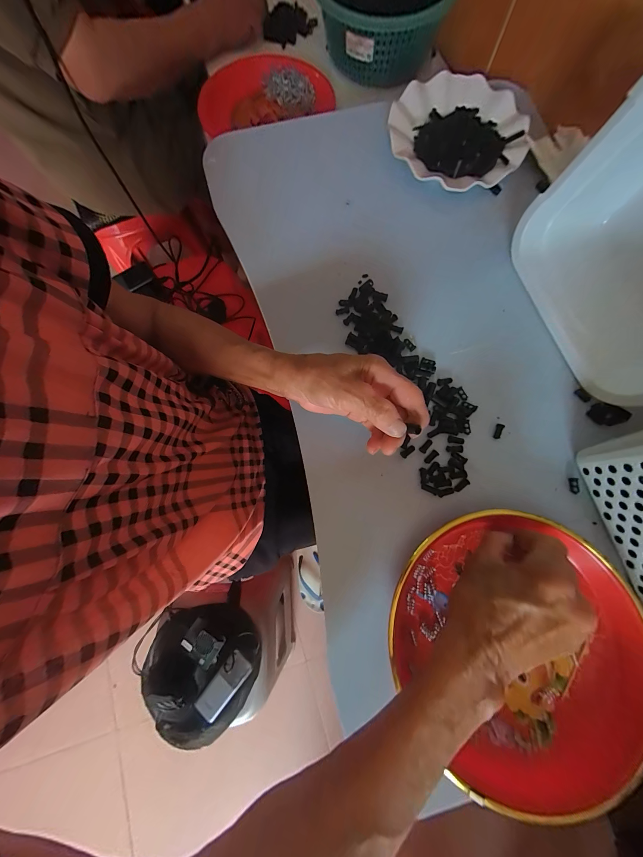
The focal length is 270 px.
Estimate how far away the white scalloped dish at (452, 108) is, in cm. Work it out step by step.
Endpoints: (387, 127), (529, 127)
True size ≈ 19.2 cm
Size in the image = 529 - 387 = 142 px
Distance from the camera = focal length · true size / size in the image = 270 · 19.2 / 142 = 36.5 cm
